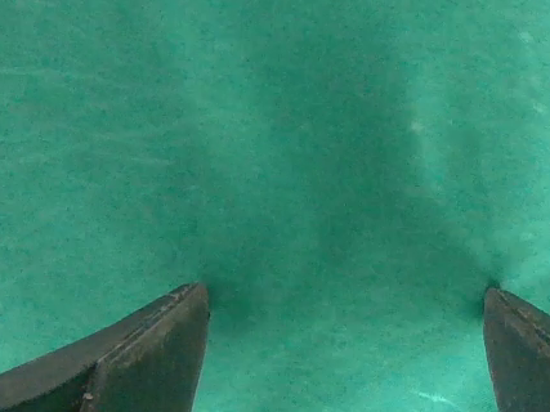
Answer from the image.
### Can you see whether the spot at (518,331) or the spot at (482,340) is farther from the camera?
spot at (482,340)

### How much farther into the scene does the spot at (411,411) lie than the spot at (299,25), in meters? Round it.
0.04

### What's the as-the-crow-flies distance from the spot at (519,300) to the spot at (299,25), in meters? Round it.
0.08

